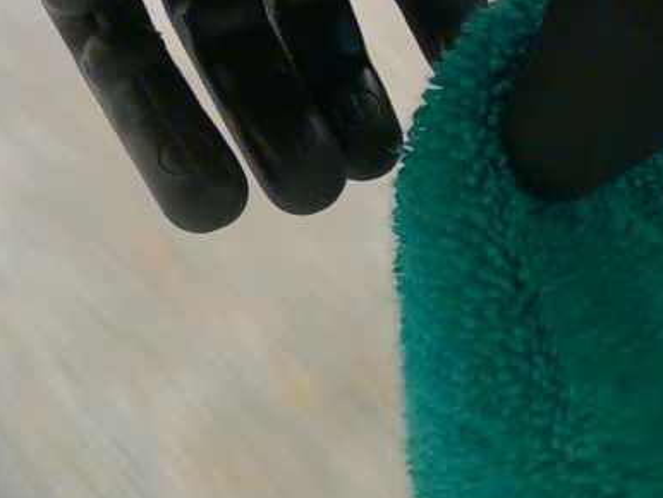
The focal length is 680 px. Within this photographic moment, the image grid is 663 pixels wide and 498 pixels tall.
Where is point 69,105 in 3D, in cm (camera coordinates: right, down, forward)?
(-24.6, -13.6, 64.7)

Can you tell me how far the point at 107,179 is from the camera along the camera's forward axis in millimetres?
626

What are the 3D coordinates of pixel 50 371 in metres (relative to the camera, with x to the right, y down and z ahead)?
(-0.237, 0.104, 0.593)

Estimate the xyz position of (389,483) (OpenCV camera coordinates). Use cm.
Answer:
(4.6, 18.5, 53.7)

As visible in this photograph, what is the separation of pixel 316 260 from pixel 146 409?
0.19 m

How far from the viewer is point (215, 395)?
1.873 ft

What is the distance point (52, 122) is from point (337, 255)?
30.1cm

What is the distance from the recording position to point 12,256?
2.036 ft

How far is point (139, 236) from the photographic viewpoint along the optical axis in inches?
24.01

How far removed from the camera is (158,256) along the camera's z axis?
23.75 inches

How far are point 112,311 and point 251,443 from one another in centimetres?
16.7

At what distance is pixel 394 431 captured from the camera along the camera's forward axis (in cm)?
54.5

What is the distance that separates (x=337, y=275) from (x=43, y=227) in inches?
10.65

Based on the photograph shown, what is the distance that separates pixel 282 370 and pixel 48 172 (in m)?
0.29

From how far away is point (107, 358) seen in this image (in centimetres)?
59.0

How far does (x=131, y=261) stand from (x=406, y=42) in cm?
31.7

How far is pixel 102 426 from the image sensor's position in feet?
1.90

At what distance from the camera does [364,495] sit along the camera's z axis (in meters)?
0.54
